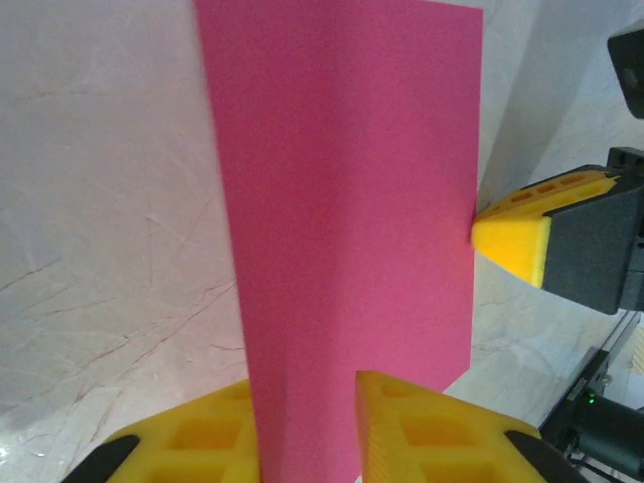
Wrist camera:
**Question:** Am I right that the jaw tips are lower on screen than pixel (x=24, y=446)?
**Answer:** No

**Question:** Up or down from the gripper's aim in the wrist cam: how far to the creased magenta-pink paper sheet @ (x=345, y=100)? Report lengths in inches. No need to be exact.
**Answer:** Up: 2 inches

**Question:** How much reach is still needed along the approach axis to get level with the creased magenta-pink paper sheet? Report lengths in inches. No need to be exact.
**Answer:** Approximately 3 inches

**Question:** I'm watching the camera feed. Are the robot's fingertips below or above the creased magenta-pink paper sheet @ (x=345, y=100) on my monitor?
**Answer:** Below

